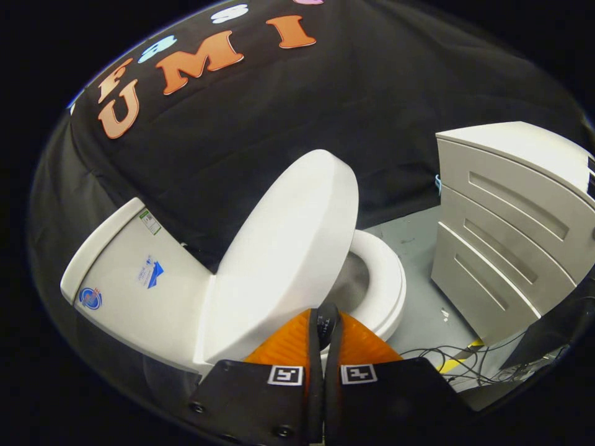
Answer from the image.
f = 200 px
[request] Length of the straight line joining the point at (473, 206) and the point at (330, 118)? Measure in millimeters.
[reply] 744 mm
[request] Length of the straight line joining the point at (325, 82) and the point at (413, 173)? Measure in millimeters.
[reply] 747 mm
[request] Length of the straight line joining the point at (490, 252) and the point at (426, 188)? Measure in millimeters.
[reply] 952 mm
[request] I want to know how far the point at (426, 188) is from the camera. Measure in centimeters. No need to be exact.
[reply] 107 cm
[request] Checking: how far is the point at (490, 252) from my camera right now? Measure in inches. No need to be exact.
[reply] 11 in
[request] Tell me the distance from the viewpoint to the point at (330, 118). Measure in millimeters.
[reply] 795 mm
